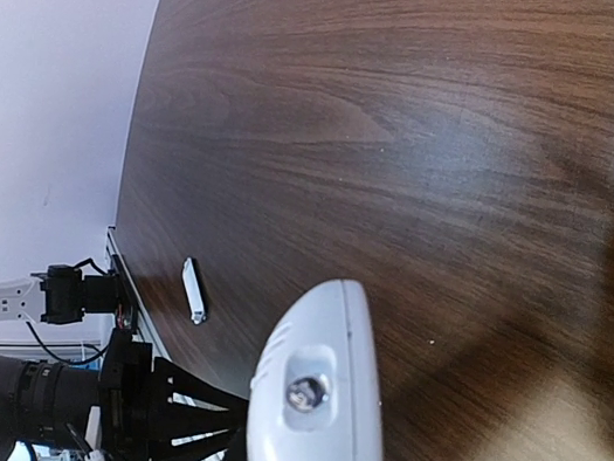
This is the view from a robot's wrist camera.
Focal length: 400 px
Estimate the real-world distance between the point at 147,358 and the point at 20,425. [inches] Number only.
3.8
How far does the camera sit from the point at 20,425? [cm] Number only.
17.1
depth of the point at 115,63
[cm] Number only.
63.3
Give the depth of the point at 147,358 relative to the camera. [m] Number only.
0.233
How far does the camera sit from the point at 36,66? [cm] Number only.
55.7
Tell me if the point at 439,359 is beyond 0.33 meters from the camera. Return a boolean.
false
